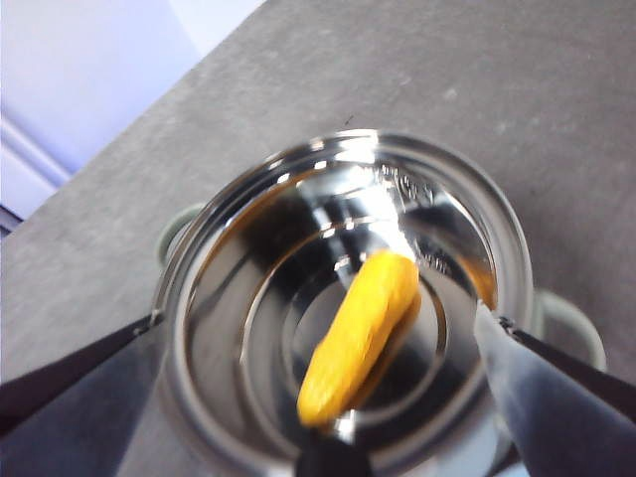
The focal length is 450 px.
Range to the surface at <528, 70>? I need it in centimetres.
Looking through the camera, the surface at <528, 70> is about 49.0 cm away.

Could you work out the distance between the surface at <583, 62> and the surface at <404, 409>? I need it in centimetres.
The actual distance between the surface at <583, 62> and the surface at <404, 409> is close to 41.0 cm.

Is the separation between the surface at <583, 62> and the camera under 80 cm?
yep

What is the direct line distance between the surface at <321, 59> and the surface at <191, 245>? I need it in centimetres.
Measured in 3D, the distance from the surface at <321, 59> to the surface at <191, 245> is 41.2 cm.

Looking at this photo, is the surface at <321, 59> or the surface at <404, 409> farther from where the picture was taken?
As for the surface at <321, 59> and the surface at <404, 409>, the farther away is the surface at <321, 59>.

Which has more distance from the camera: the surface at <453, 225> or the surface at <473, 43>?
As for the surface at <473, 43> and the surface at <453, 225>, the farther away is the surface at <473, 43>.

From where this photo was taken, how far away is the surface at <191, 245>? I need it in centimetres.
Judging by eye, the surface at <191, 245> is 31.6 cm from the camera.

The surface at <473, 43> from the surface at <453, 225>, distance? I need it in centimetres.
distance from the surface at <473, 43> to the surface at <453, 225> is roughly 34.5 cm

